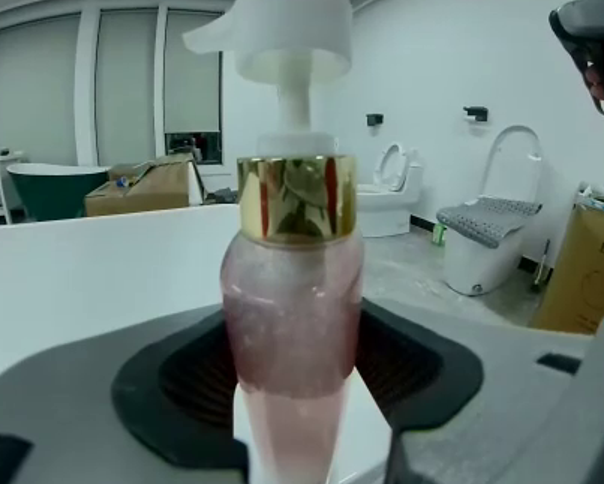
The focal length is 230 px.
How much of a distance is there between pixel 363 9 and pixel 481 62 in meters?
1.81

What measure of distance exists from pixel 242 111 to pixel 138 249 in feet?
8.95

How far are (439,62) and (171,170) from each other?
2445 mm

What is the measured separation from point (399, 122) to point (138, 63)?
3270 mm

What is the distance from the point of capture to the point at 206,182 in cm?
283.9

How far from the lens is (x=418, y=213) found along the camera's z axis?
2.17 m

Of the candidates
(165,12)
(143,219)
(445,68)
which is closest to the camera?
(143,219)

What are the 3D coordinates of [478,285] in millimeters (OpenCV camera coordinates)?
(998, 289, 1138)

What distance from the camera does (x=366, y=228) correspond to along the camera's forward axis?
6.314 feet

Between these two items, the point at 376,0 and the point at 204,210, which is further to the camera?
the point at 376,0

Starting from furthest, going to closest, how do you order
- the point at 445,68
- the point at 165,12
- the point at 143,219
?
1. the point at 165,12
2. the point at 445,68
3. the point at 143,219

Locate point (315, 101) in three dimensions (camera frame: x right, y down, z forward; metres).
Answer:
(0.219, -2.082, 2.940)

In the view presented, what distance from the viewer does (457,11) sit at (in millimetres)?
1083

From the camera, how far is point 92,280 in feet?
1.64

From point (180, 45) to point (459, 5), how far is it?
10.500ft

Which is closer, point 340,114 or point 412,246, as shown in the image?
point 412,246

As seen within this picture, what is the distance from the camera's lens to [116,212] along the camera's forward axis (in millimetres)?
1279

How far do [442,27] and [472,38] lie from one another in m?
0.34

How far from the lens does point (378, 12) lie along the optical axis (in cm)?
172.8

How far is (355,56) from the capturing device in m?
2.27

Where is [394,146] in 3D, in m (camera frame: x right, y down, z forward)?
(0.862, -0.846, 1.858)

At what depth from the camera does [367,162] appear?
8.669ft

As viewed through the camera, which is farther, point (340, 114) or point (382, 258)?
point (340, 114)
